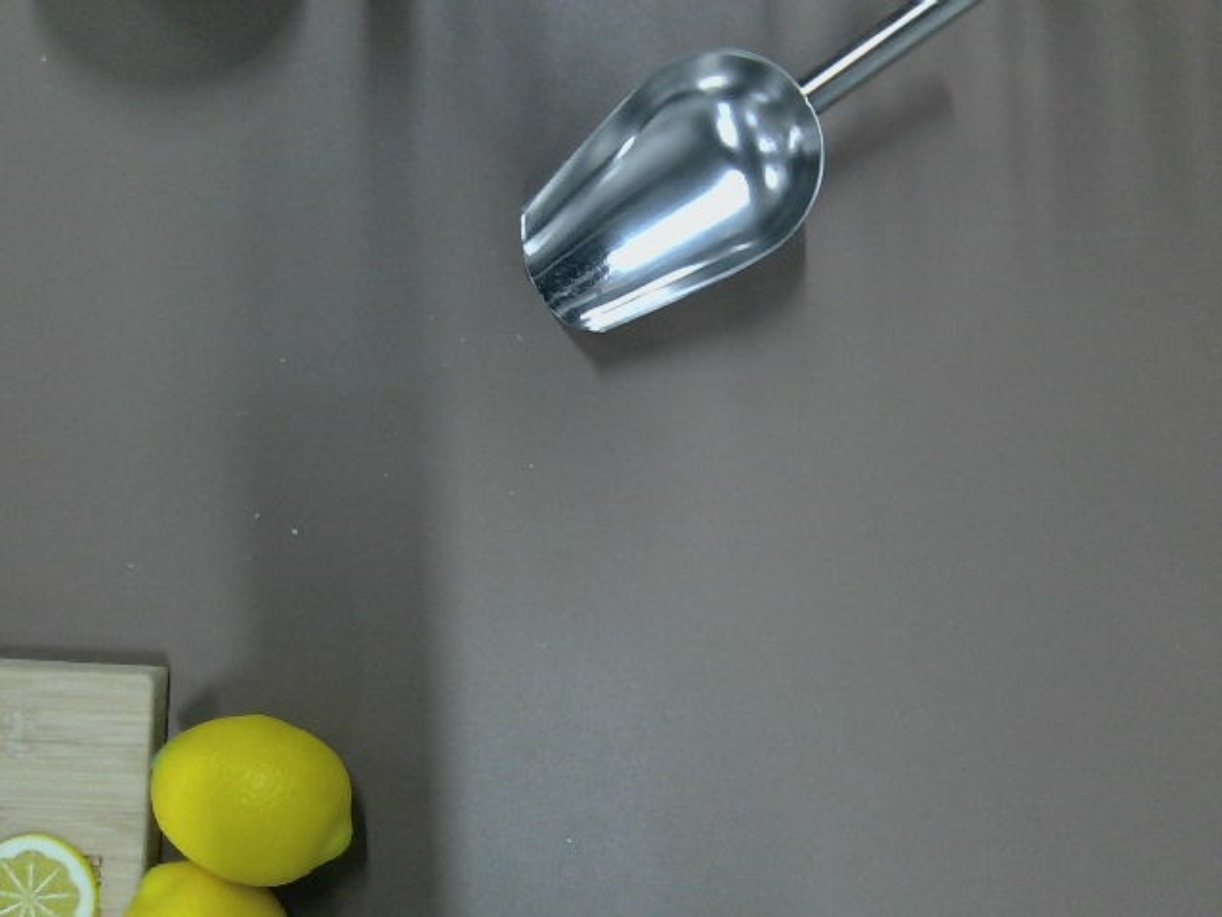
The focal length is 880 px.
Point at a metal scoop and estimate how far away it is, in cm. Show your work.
Position in the image: (697, 176)
Endpoints: (672, 64), (811, 203)
Span in pixels = sqrt((811 - 672)^2 + (203 - 64)^2) = 197 px
True span ≈ 9.0 cm
Distance = focal length * true span / span in pixels = 880 * 9.0 / 197 = 40.2 cm
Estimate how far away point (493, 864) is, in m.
0.424
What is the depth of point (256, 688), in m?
0.424
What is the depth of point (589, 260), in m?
0.417
